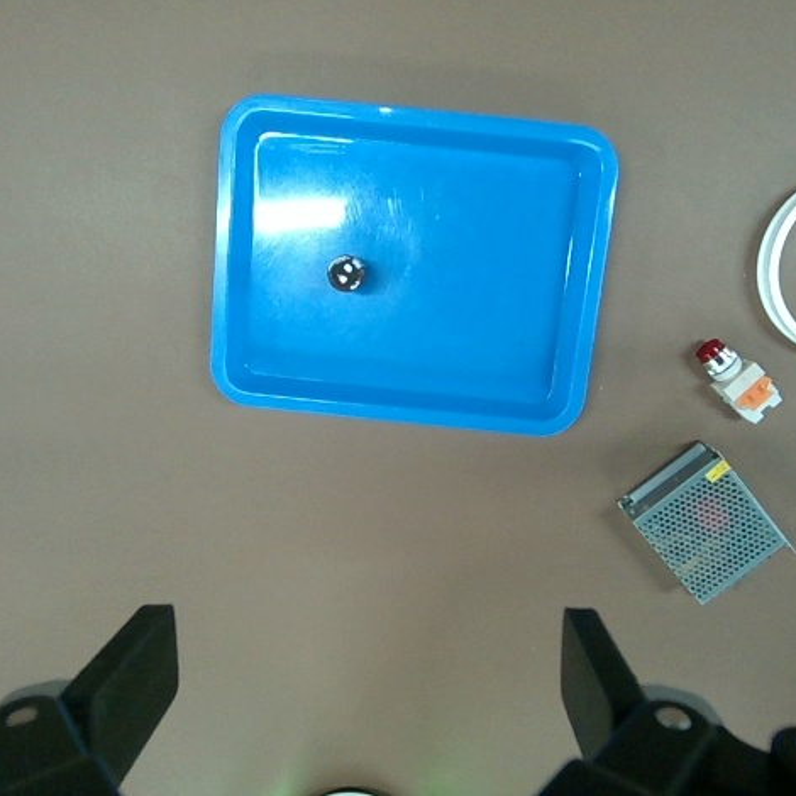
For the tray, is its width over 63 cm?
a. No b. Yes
a
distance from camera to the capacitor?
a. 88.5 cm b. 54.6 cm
b
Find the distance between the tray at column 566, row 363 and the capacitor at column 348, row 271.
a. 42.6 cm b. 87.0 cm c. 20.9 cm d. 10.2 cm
c
